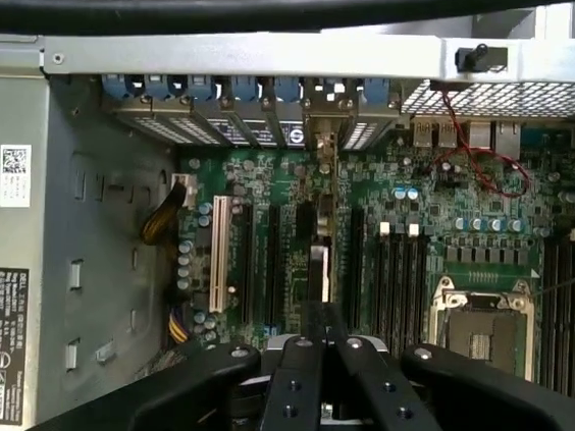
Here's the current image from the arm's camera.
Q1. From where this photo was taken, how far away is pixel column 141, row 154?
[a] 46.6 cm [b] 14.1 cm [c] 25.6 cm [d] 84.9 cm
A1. c

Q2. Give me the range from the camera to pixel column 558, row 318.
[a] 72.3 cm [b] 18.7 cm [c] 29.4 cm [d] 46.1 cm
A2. c

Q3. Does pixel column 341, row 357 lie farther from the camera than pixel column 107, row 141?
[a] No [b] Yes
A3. a

